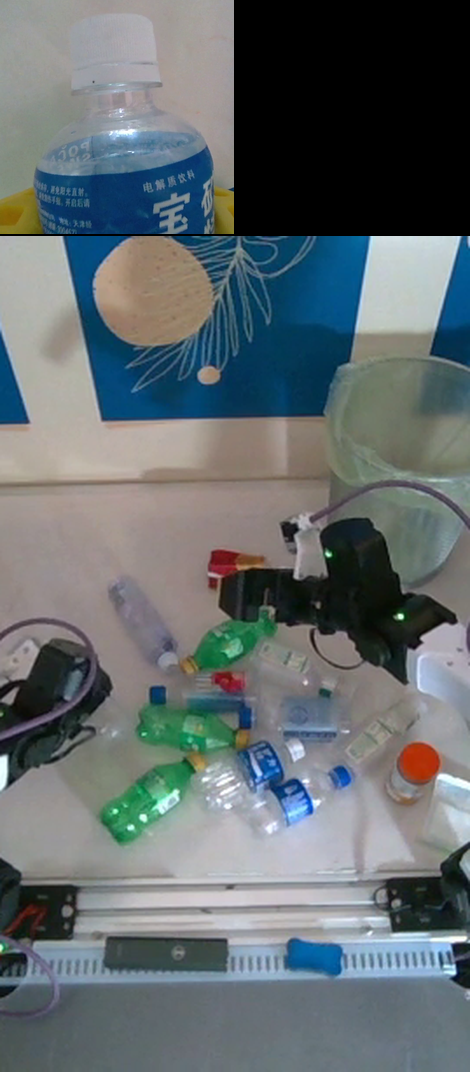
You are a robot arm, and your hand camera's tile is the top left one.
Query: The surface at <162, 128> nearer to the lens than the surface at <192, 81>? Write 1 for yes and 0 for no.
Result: 1
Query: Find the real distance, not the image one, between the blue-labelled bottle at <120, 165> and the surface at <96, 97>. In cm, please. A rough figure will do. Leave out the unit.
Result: 3
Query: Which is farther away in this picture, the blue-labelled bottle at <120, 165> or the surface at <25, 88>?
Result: surface at <25, 88>
